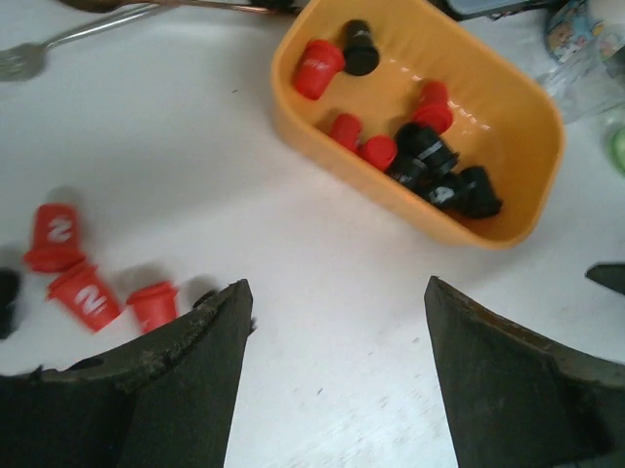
| the black capsule at (361, 54) width (real) | 1.0 inches |
| the black capsule at (361, 54) length estimate | 1.9 inches |
